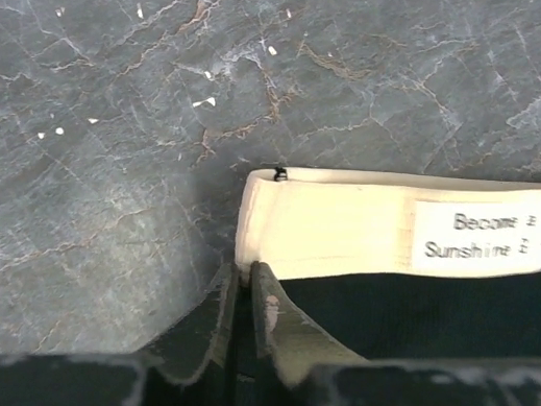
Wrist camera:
What depth does the camera see the point at (x=460, y=393) at?
A) 68 millimeters B) 146 millimeters C) 15 millimeters D) 32 millimeters
D) 32 millimeters
Tell me if the point at (x=115, y=118) is nearer to the camera than 400 millimeters.
A) No B) Yes
B) Yes
Using depth, how far is the point at (x=115, y=118) from the point at (x=460, y=393)?
A) 109 millimeters B) 169 millimeters C) 263 millimeters
B) 169 millimeters
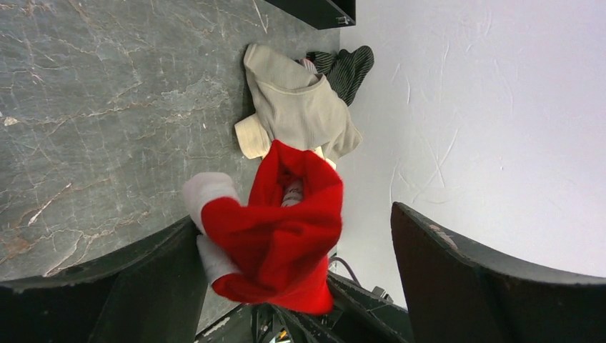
What depth does the camera see the point at (x=33, y=219) at?
A) 333 millimeters B) 189 millimeters C) 588 millimeters D) 107 millimeters
B) 189 millimeters
Tell me if the point at (x=308, y=208) is nearer to the camera than 200 millimeters.
A) No B) Yes
B) Yes
Using depth, how far is the point at (x=308, y=208) from the point at (x=431, y=36)?
A) 445 millimeters B) 739 millimeters
B) 739 millimeters
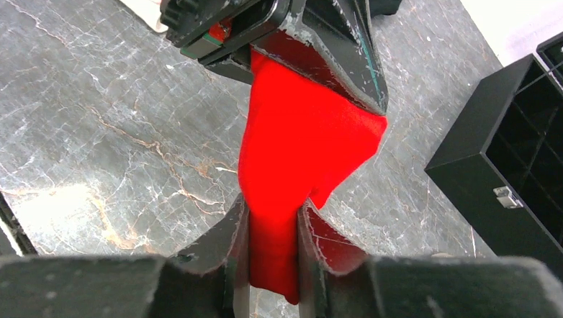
What depth does the camera see the point at (x=417, y=180) at?
A) 391 millimeters B) 209 millimeters
A) 391 millimeters
Tell me if the point at (x=299, y=231) is nearer to the camera than 200 millimeters.
A) Yes B) No
A) Yes
Using depth, how far is the point at (x=299, y=231) from the point at (x=360, y=55)?
A) 137 millimeters B) 81 millimeters
B) 81 millimeters
